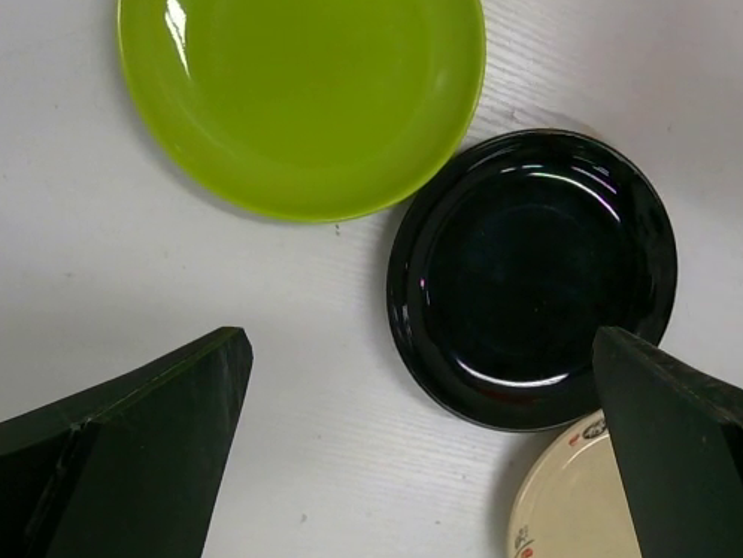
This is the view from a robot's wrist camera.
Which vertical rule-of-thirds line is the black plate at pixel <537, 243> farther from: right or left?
left
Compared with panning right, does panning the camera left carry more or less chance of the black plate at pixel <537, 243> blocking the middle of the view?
less
